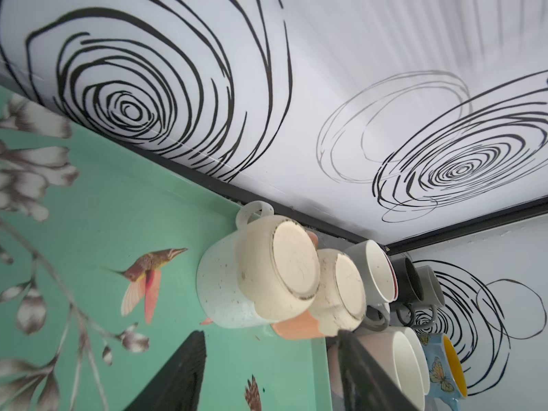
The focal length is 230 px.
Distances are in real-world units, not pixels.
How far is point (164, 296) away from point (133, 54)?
0.633 ft

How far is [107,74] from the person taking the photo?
0.199m

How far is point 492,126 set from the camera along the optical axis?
1.055ft

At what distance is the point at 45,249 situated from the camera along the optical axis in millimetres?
155

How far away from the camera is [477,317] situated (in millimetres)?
584

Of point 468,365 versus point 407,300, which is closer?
point 407,300

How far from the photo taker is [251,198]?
1.202 ft

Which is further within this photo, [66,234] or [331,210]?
[331,210]

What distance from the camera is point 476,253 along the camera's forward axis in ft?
2.010

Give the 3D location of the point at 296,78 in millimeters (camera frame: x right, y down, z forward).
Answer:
(23, -118, 230)

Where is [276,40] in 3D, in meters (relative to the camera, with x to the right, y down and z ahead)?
(0.002, -0.133, 0.198)

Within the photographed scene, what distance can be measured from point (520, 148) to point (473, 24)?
0.278m

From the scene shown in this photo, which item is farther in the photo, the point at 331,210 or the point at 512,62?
the point at 331,210

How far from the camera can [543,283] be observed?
52.3 cm

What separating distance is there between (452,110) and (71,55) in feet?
1.305

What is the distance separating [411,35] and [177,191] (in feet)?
0.858

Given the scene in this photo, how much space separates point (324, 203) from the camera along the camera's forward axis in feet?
1.489
